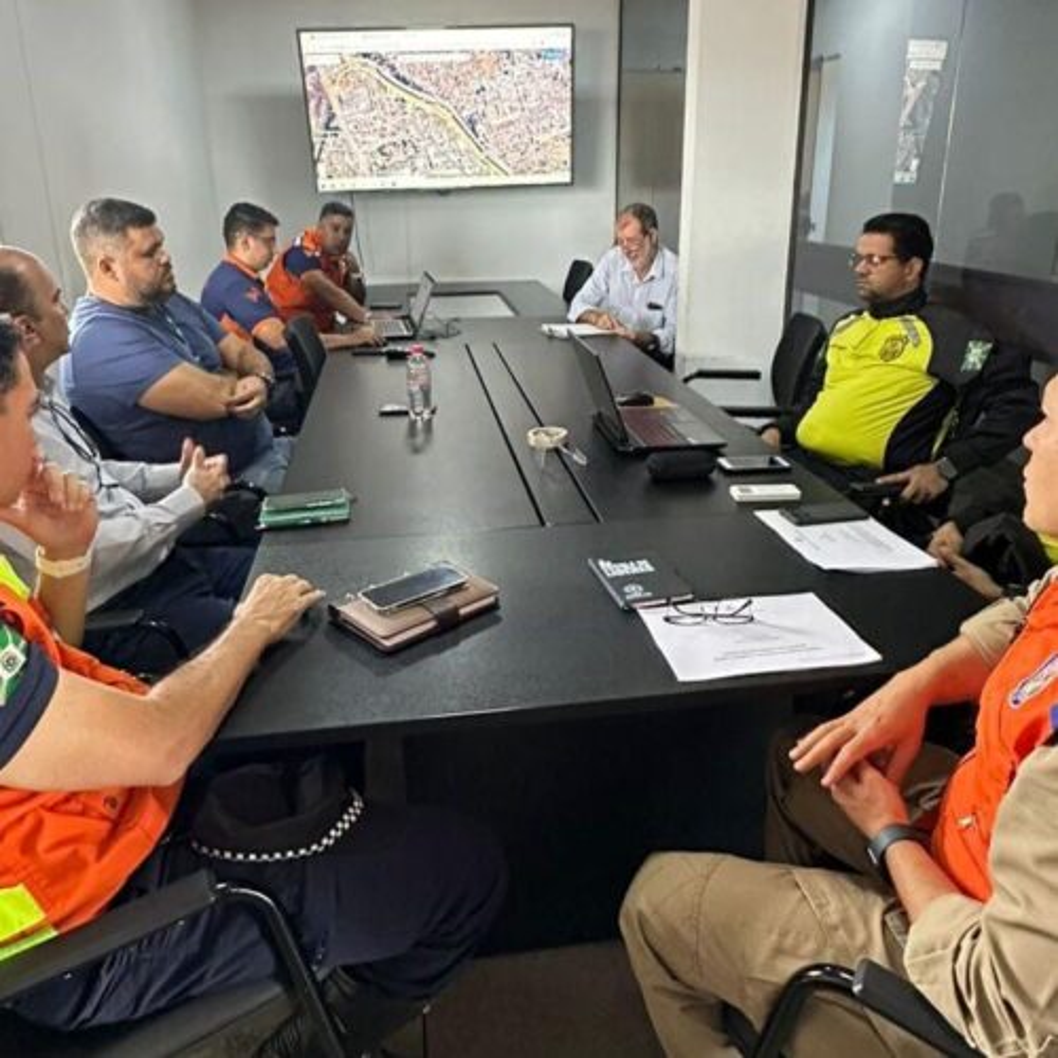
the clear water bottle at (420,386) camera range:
114.7 inches
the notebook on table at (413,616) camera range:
71.3 inches
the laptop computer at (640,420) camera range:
106.4 inches
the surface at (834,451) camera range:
119.5 inches
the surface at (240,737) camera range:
64.1 inches
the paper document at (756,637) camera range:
70.1 inches
